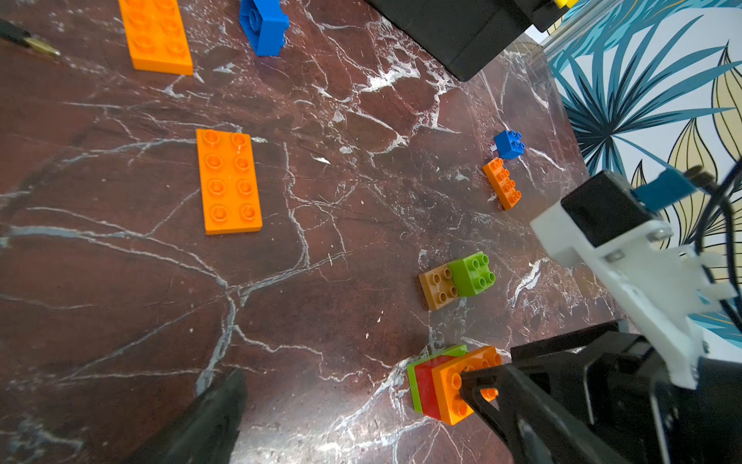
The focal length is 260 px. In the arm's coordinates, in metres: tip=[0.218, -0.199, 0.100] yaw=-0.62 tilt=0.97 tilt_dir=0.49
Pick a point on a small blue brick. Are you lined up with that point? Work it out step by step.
Small blue brick: pixel (264, 21)
Spot straight below the gripper: (292, 361)
Offset right in the picture ≈ -0.054 m
Offset up in the picture ≈ 0.216 m
Picture right, in the arm's axes = (cos(yaw), sin(yaw)) = (cos(-0.62), sin(-0.62)) = (0.814, -0.581)
Picture up, in the arm's axes = (-sin(yaw), cos(yaw)) = (0.581, 0.814)
Move = offset right × picture right + offset up × picture up = -0.054 × (0.814, -0.581) + 0.216 × (0.581, 0.814) = (0.082, 0.207) m
Target = tip + move = (0.218, -0.199) + (0.082, 0.207) = (0.300, 0.008) m
Distance to move = √(0.082² + 0.207²) = 0.223 m
Lined up (within 0.02 m)? 0.223 ≥ 0.02, so no
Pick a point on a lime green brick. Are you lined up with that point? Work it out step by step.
Lime green brick: pixel (470, 269)
Spot straight below the gripper: (292, 361)
Offset right in the picture ≈ 0.144 m
Offset up in the picture ≈ 0.066 m
Picture right, in the arm's axes = (cos(yaw), sin(yaw)) = (cos(-0.62), sin(-0.62)) = (0.814, -0.581)
Picture up, in the arm's axes = (-sin(yaw), cos(yaw)) = (0.581, 0.814)
Move = offset right × picture right + offset up × picture up = 0.144 × (0.814, -0.581) + 0.066 × (0.581, 0.814) = (0.156, -0.030) m
Target = tip + move = (0.218, -0.199) + (0.156, -0.030) = (0.374, -0.229) m
Distance to move = √(0.156² + (-0.030)²) = 0.159 m
Lined up (within 0.02 m)? 0.159 ≥ 0.02, so no
